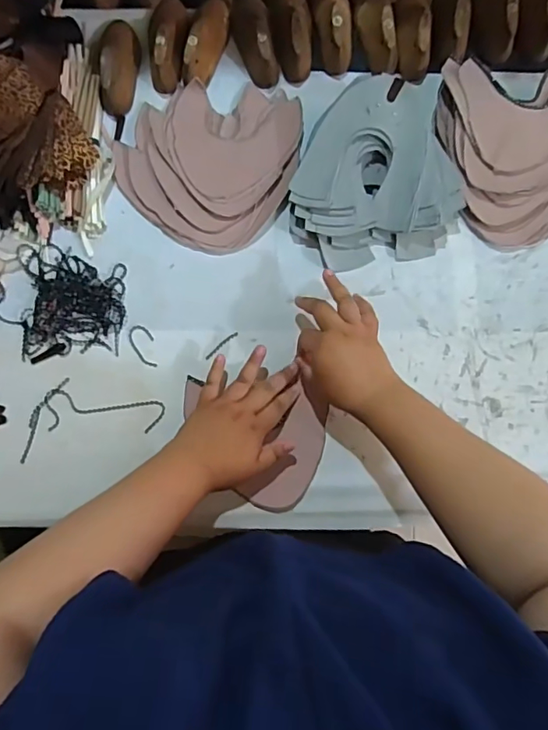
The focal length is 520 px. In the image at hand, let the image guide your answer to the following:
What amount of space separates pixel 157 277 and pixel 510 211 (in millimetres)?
445

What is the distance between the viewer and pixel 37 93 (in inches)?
23.48

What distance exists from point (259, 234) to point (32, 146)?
288 mm

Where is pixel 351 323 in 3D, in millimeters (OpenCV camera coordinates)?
(82, -44, 546)

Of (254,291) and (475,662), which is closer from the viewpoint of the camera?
(475,662)

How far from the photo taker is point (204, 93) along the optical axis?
0.679 m

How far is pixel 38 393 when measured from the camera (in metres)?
0.607

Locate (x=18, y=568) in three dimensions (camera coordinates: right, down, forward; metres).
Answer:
(-0.184, 0.145, 0.372)

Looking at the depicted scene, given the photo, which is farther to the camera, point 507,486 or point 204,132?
point 204,132

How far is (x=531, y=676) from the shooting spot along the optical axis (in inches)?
9.73

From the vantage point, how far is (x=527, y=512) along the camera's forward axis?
17.25 inches

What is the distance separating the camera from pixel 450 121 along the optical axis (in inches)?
24.88

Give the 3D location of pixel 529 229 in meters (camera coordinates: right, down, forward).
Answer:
(0.320, -0.171, 0.647)

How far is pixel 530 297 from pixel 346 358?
0.933ft

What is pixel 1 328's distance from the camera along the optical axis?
62.4 cm

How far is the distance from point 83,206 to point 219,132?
0.202 m

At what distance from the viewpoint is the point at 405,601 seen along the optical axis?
32.8 cm

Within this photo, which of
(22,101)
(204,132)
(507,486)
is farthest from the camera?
(204,132)

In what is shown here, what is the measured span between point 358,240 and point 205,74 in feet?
1.008

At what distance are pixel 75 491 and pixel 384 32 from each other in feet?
2.236

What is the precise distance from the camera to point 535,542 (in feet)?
1.370

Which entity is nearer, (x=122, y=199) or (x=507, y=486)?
(x=507, y=486)

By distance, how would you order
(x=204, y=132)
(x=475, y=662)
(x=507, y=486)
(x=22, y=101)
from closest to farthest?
(x=475, y=662), (x=507, y=486), (x=22, y=101), (x=204, y=132)
